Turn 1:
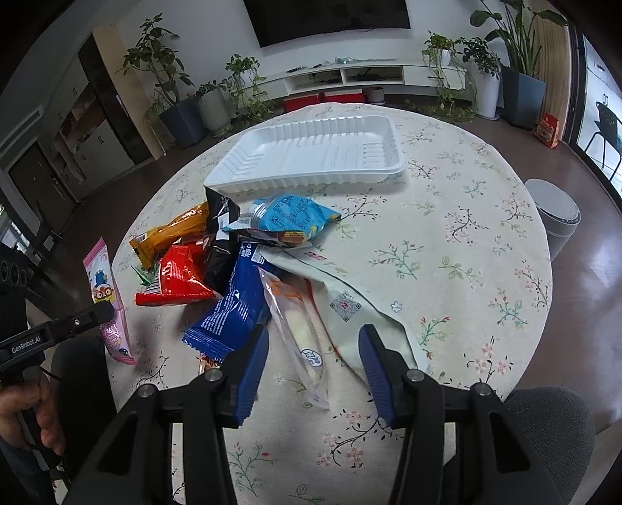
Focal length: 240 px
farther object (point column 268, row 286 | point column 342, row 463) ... Point column 268, row 286
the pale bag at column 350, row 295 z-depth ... 6.0 inches
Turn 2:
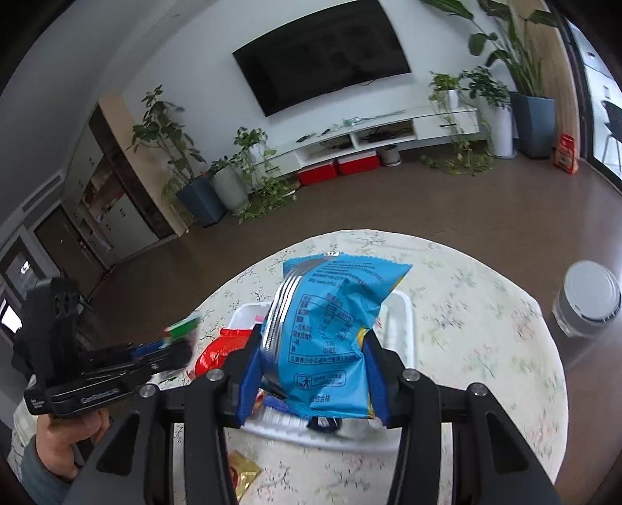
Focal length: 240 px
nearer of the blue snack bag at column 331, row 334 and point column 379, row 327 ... The blue snack bag at column 331, row 334
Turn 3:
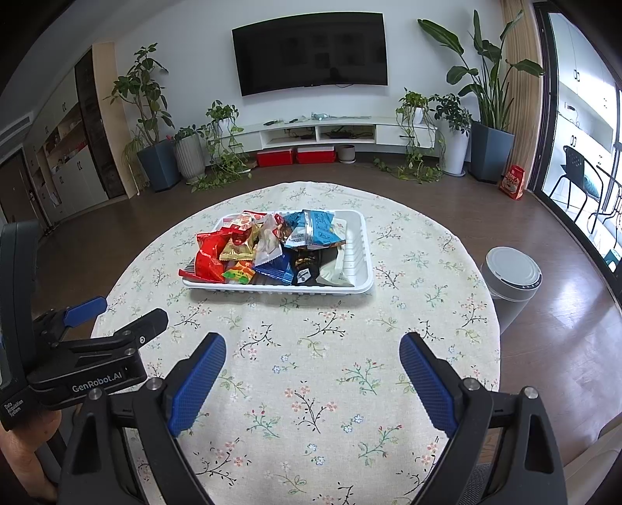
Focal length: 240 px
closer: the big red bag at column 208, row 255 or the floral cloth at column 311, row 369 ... The floral cloth
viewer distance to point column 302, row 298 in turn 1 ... 7.7 inches
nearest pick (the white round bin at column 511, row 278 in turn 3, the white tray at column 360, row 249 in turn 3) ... The white tray
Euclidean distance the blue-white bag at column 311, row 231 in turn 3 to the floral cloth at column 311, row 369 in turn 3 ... 6.9 inches
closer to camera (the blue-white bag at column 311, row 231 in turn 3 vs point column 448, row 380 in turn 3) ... Point column 448, row 380 in turn 3
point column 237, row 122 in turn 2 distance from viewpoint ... 74.7 inches
